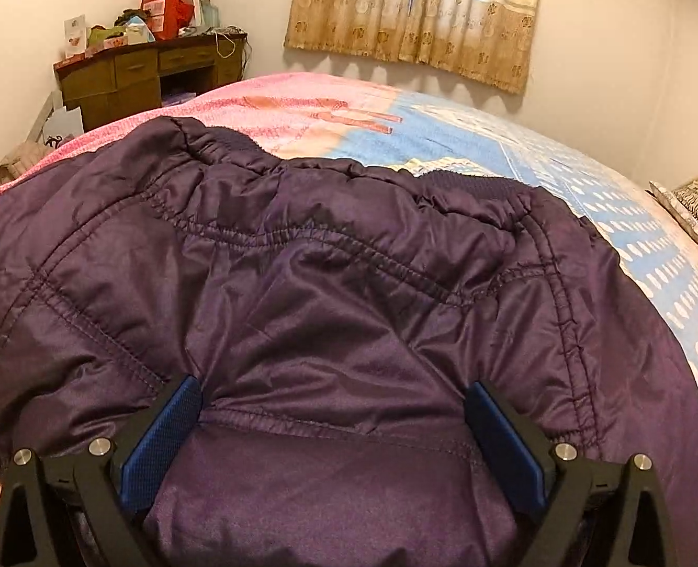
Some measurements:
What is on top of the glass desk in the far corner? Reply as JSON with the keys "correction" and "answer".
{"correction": "The desk looks wooden, not glass.", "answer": "A clutter of assorted items, including something red"}

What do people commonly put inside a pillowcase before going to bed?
A pillow

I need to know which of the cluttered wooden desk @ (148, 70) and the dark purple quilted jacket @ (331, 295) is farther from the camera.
the cluttered wooden desk

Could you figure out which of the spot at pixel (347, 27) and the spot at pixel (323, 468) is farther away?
the spot at pixel (347, 27)

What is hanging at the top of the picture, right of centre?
A patterned curtain

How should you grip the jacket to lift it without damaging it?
Pinch a thick fold gently

